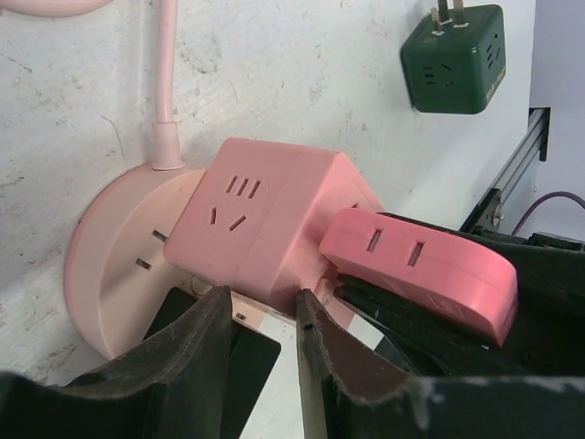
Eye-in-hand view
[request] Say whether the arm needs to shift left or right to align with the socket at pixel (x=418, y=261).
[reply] right
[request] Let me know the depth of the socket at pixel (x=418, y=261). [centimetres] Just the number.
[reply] 11.8
